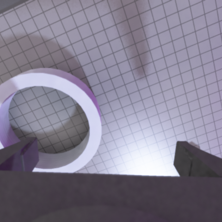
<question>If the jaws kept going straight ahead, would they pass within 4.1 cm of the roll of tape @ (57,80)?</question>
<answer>no</answer>
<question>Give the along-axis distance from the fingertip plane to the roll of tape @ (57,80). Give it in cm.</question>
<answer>1.7 cm</answer>
